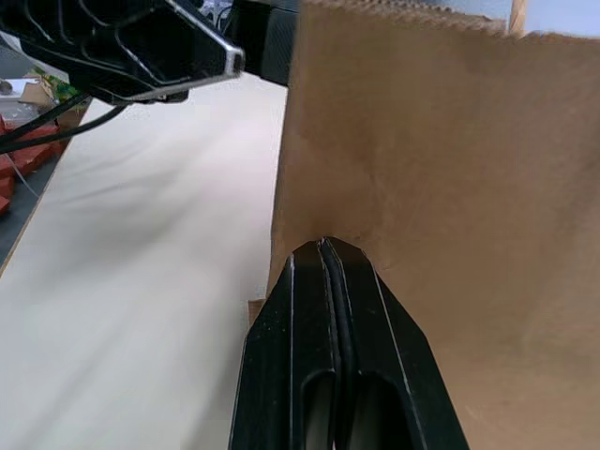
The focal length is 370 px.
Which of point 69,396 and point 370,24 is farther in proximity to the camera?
point 69,396

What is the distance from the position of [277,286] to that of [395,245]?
0.133 ft

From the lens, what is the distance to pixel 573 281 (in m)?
0.088

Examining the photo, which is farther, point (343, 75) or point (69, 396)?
point (69, 396)

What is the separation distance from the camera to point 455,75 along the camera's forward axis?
7.6 centimetres

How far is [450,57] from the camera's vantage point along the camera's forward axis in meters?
0.074

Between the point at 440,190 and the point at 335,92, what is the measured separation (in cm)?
3.4

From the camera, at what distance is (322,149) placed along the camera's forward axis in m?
0.088

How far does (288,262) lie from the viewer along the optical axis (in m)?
0.076

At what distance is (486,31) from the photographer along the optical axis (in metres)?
0.067

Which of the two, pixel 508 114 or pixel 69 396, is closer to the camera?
pixel 508 114

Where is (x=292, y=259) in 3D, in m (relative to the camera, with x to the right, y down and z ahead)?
(-0.001, 0.007, 0.077)

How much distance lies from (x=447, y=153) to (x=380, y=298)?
0.128 feet

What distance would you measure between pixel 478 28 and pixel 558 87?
21 mm

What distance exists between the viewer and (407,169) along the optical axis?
88mm

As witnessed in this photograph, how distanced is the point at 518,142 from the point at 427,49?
2.9cm

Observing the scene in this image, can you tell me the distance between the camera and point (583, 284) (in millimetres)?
88

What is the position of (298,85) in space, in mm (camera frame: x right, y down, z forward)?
(1, -31, 82)

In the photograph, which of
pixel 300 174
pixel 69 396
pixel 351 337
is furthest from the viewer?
pixel 69 396

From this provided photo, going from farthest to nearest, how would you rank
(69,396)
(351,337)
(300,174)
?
(69,396)
(300,174)
(351,337)

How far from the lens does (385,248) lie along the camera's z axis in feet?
0.322

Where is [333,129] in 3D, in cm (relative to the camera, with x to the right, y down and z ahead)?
(0.9, -2.2, 8.6)
